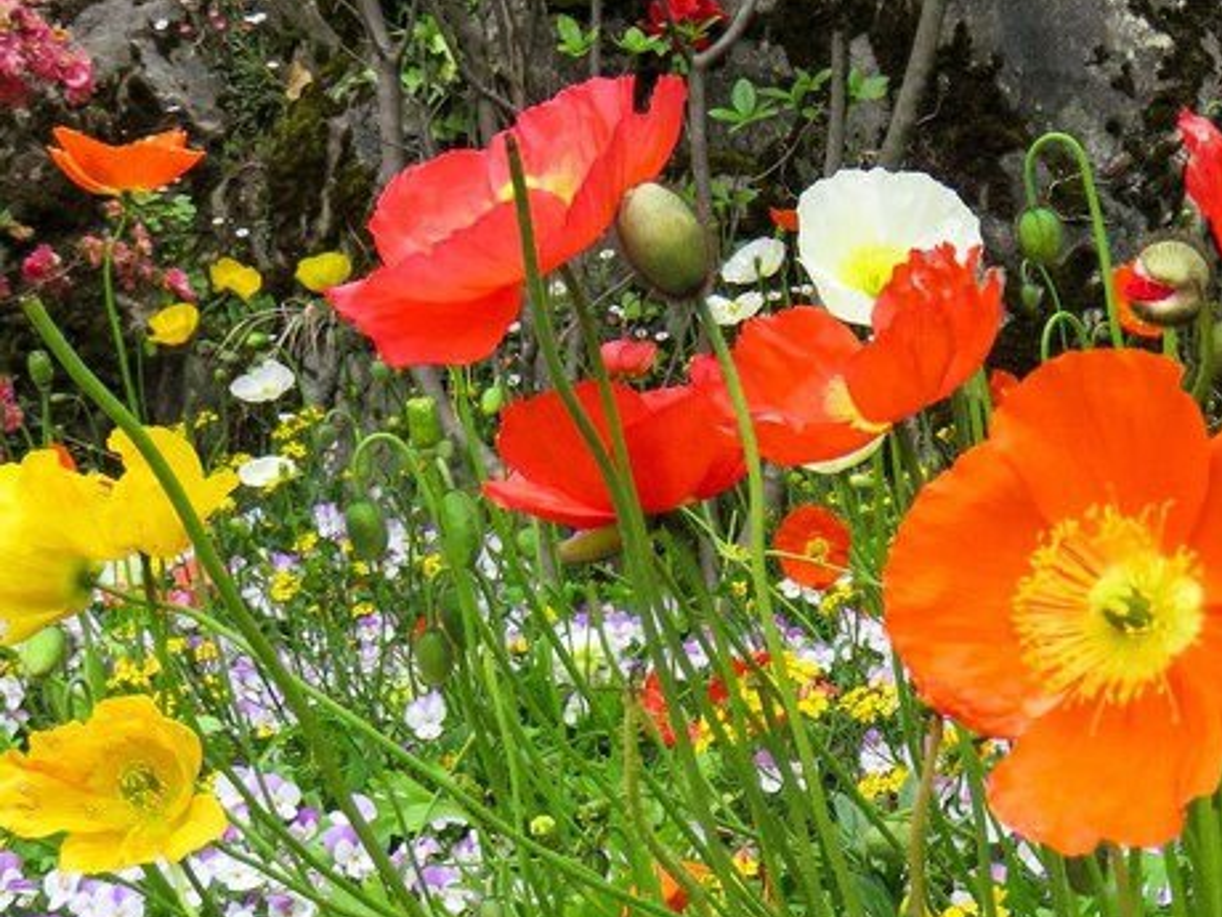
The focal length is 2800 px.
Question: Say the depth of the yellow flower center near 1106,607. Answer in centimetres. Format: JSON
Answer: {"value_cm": 50.4}

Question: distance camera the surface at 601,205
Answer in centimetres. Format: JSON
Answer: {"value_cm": 55.6}

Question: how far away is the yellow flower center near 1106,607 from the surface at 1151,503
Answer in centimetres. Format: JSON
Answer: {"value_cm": 2.2}

